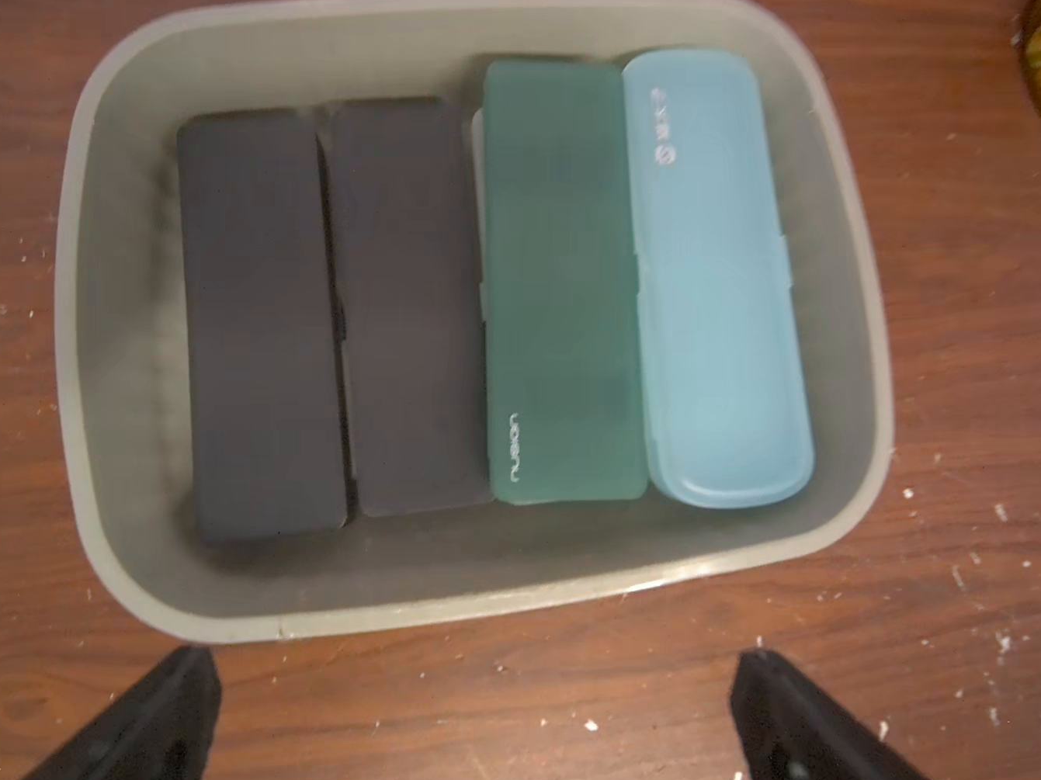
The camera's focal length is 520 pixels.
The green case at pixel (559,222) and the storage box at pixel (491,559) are 6 inches apart.
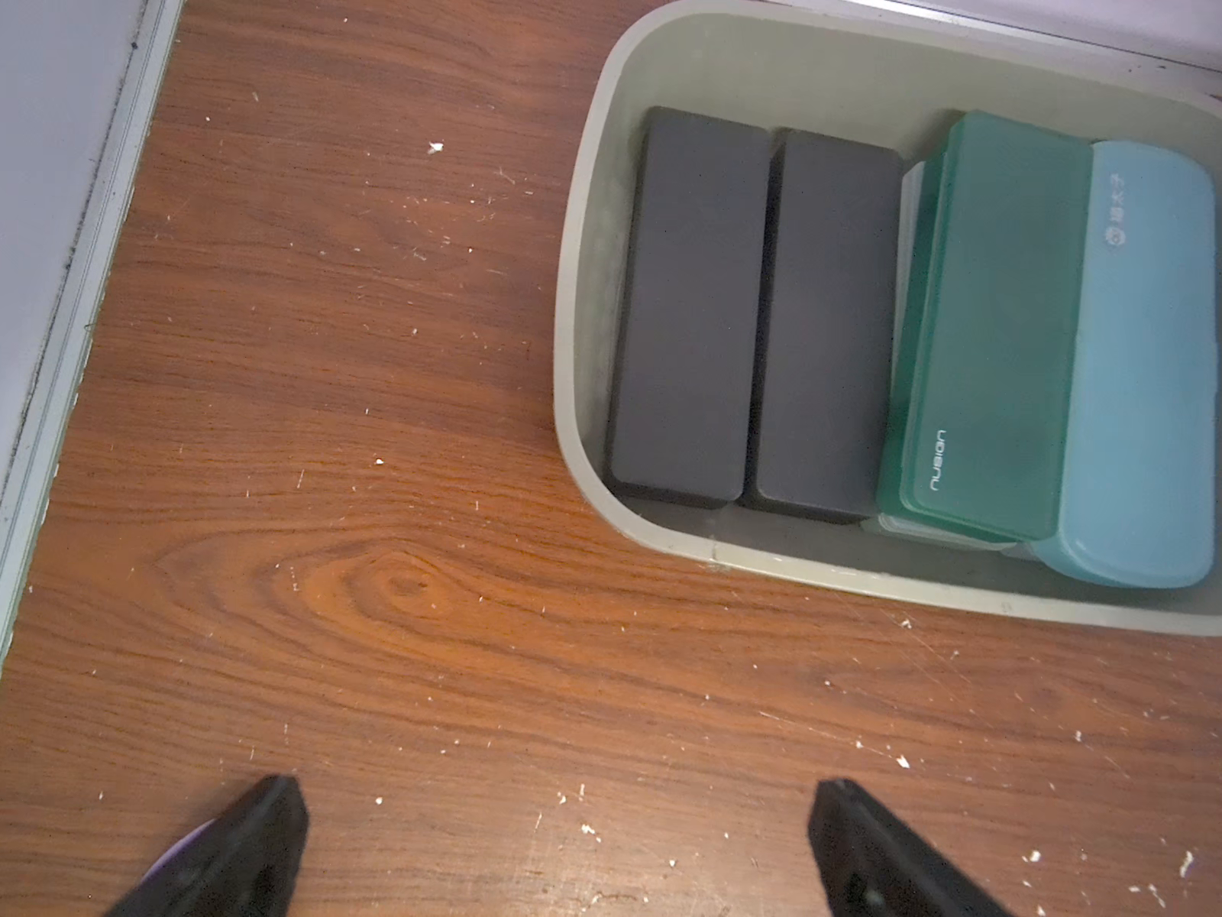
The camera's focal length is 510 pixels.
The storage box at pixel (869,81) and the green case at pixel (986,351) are 6 inches apart.
